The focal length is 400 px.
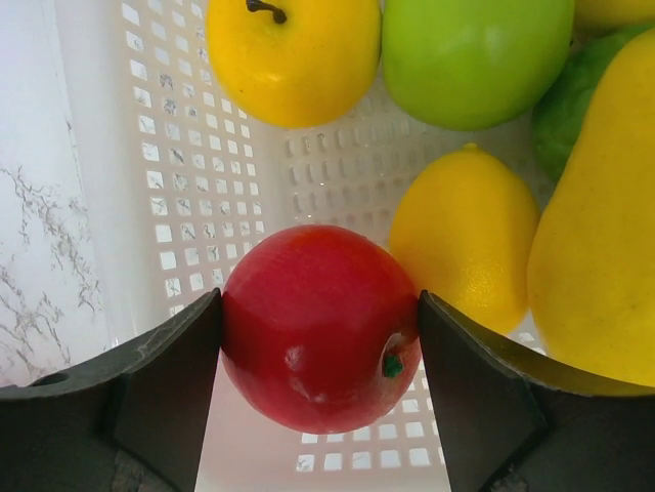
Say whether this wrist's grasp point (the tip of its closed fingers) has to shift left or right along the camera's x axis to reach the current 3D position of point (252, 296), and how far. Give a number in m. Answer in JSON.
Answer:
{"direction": "left", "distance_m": 0.022}

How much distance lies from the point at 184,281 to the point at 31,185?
175 millimetres

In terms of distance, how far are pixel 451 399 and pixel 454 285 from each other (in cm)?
5.9

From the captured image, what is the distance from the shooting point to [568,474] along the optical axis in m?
0.06

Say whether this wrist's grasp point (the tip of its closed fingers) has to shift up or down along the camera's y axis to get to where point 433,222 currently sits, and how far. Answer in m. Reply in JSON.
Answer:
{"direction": "up", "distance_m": 0.031}

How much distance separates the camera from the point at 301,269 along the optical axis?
13.0 centimetres

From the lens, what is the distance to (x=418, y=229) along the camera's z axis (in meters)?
0.17

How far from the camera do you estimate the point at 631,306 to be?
0.12 metres

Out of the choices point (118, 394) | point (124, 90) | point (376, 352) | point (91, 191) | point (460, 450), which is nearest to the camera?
point (118, 394)

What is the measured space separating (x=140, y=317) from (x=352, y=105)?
0.396ft

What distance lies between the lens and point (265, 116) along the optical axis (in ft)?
0.56

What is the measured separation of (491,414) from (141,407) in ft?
0.24

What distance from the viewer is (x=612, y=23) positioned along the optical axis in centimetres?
16.3

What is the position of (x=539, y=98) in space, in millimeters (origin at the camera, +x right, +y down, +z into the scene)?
(90, -62, 167)

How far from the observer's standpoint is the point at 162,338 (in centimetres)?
10.0

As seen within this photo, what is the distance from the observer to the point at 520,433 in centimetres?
7.2

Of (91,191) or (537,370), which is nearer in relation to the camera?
(537,370)

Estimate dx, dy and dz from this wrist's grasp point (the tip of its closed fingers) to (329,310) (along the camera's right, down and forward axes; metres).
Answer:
(0.003, -0.001, -0.026)

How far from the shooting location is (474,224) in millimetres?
156

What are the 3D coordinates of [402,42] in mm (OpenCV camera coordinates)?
(31, -83, 163)

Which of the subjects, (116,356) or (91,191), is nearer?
(116,356)

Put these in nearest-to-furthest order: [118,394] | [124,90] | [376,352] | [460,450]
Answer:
[118,394], [460,450], [376,352], [124,90]

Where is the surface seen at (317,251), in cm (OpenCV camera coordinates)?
(-0.3, 0.2, 13.4)

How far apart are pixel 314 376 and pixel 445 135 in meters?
0.15

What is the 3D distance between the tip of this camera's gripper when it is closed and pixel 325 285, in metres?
0.03

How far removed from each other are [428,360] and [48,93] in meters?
0.28
